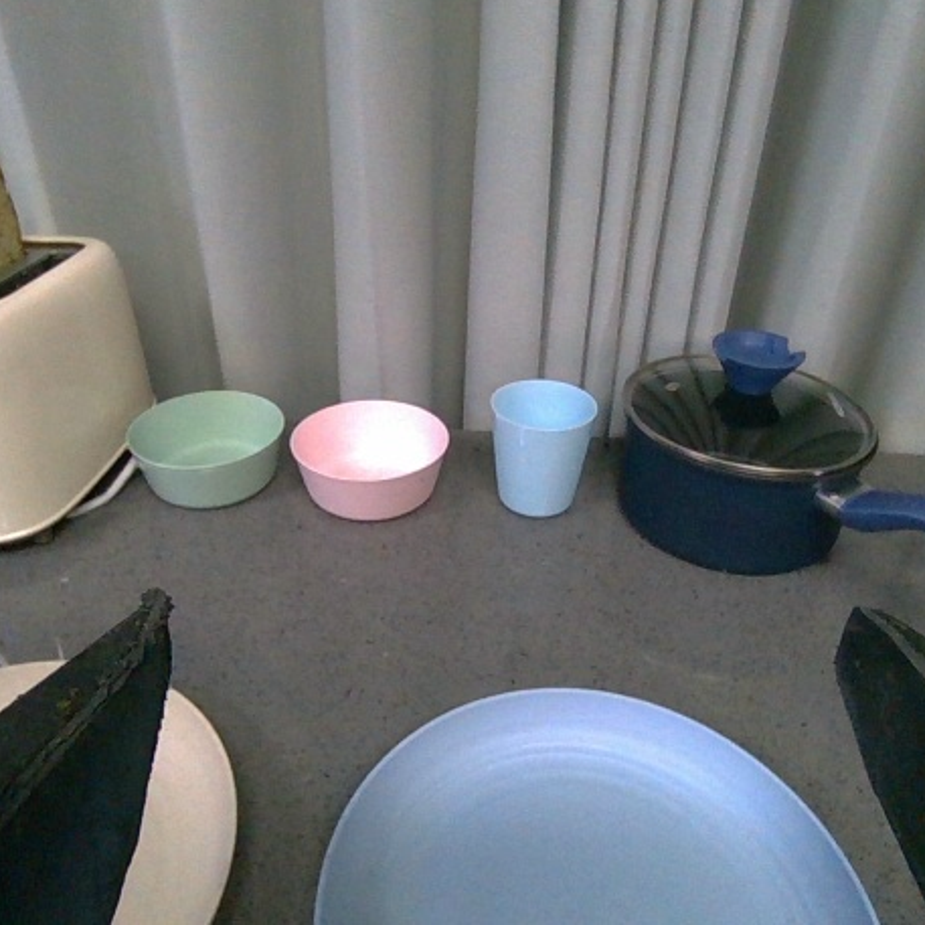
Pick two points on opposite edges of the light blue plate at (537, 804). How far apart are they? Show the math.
Actual size ≈ 20.7 cm
Opposite edges: (347, 807), (808, 807)
Size in pixels = 808 - 347 = 461 px
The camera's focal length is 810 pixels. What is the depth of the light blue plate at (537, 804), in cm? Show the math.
Distance = focal length * actual size / size in pixels = 810 * 20.7 / 461 = 36.4 cm
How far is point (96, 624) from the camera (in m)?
0.491
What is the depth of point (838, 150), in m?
0.579
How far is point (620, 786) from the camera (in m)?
0.389
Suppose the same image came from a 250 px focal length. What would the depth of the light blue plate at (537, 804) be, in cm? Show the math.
Distance = focal length * actual size / size in pixels = 250 * 20.7 / 461 = 11.2 cm
